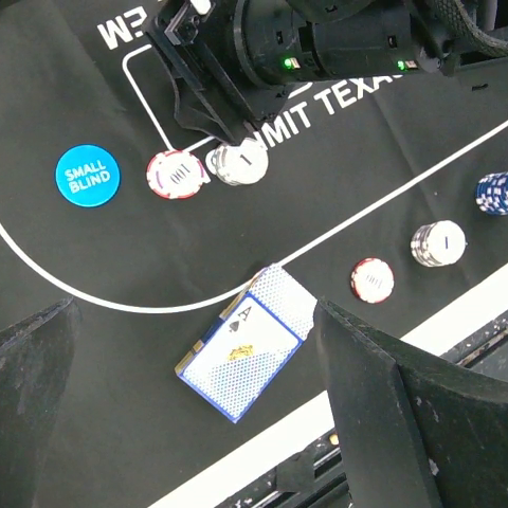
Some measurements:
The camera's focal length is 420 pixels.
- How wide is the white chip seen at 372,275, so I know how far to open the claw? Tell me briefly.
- Probably around 41 mm.
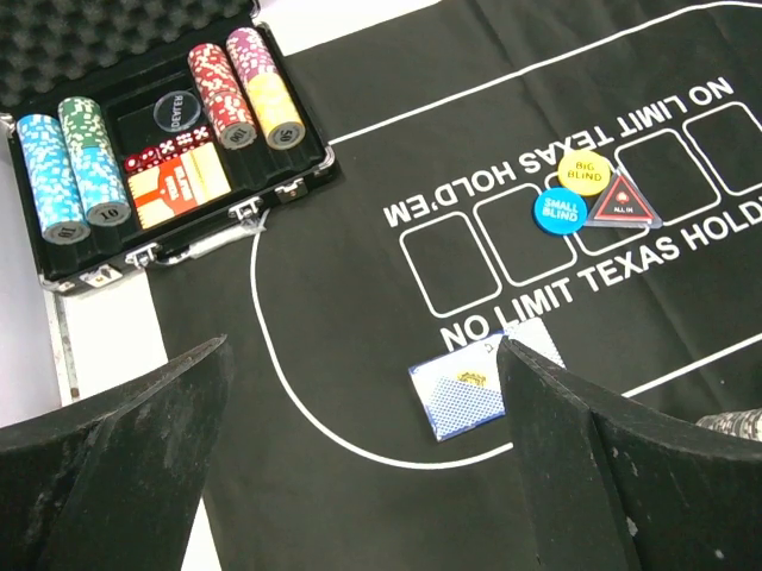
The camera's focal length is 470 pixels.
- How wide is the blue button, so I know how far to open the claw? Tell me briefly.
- Probably around 50 mm.
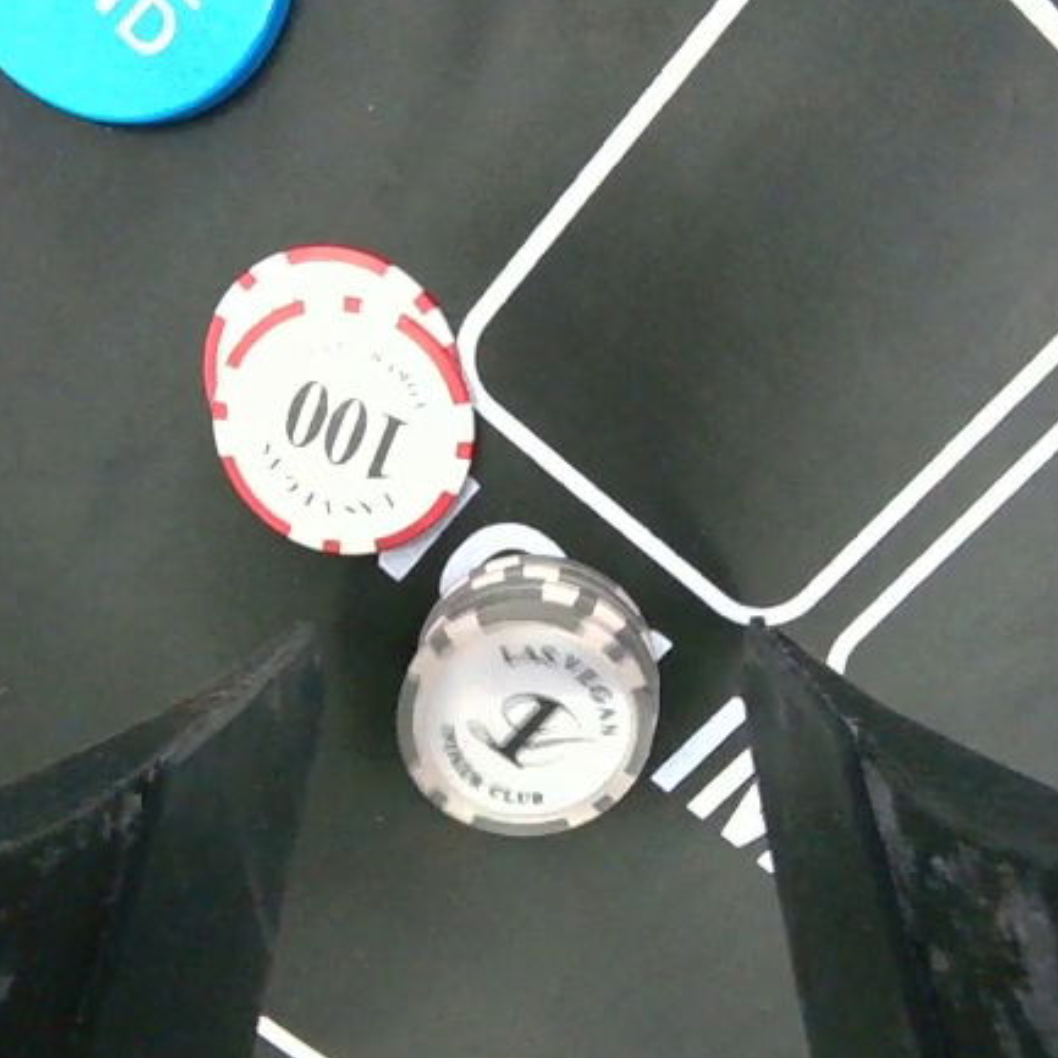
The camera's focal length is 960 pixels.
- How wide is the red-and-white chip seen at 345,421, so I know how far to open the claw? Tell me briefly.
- Probably around 40 mm.
